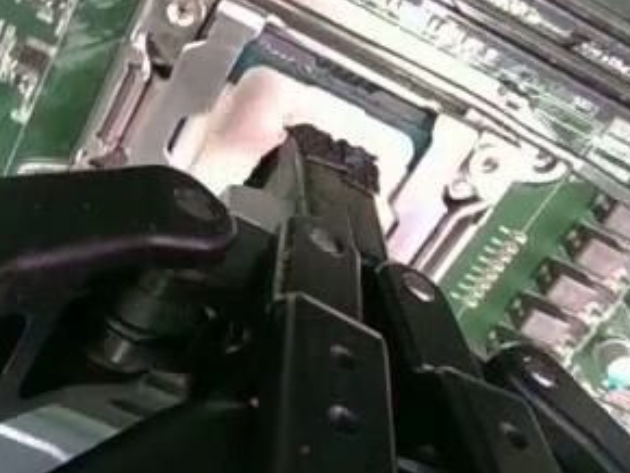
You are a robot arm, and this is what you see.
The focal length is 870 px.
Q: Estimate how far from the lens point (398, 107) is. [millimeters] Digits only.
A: 176
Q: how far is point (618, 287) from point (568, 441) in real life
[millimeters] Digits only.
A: 102
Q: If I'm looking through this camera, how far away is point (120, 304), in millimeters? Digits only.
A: 104
